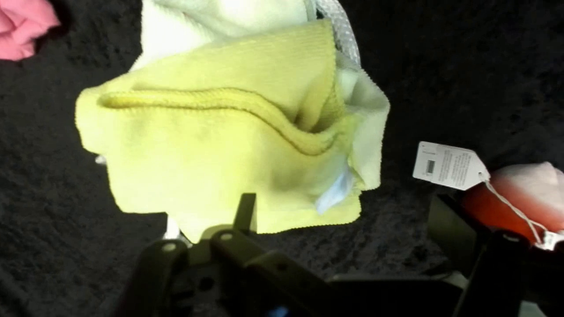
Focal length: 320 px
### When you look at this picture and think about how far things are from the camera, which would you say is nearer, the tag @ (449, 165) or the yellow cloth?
The yellow cloth.

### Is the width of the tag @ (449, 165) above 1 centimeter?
Yes.

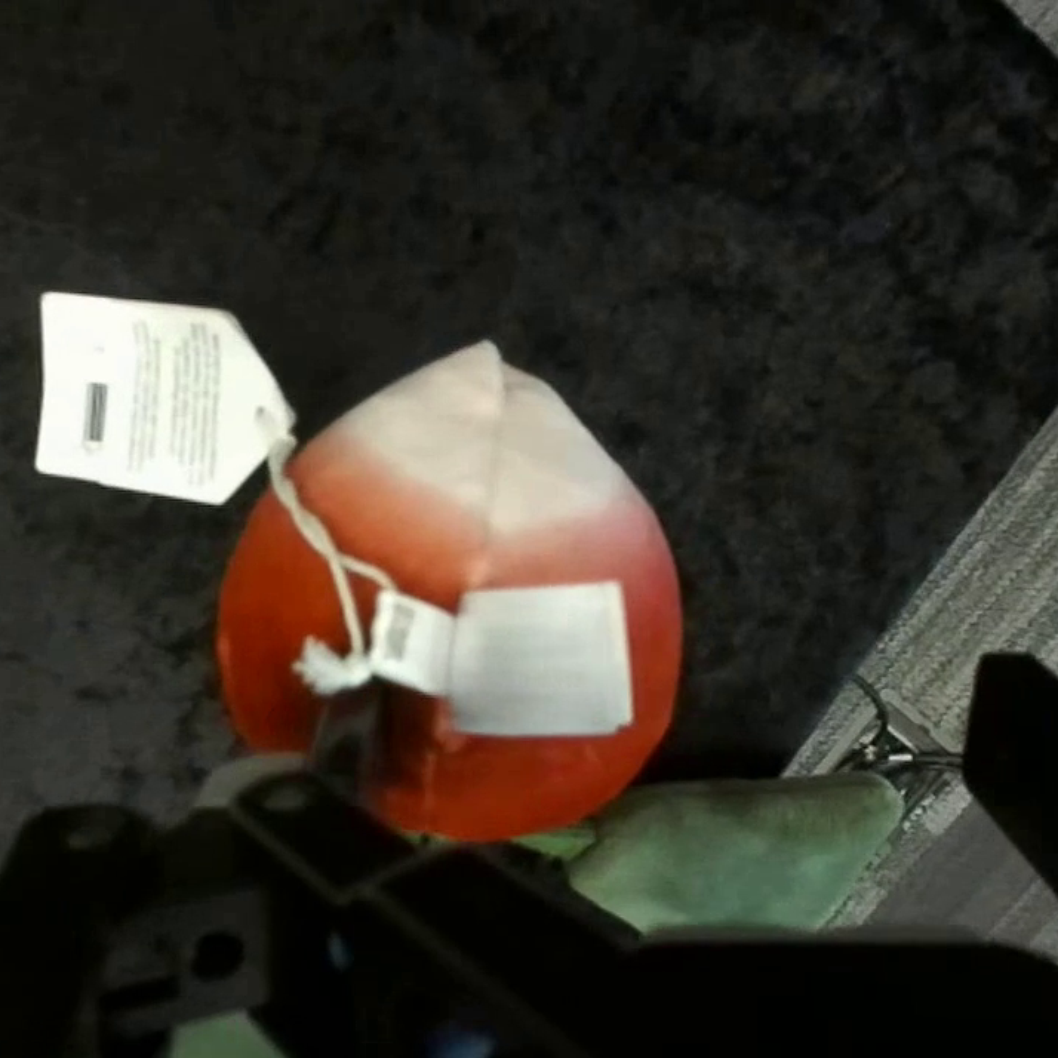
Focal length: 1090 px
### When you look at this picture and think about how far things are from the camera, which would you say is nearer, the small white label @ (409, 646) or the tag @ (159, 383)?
The small white label.

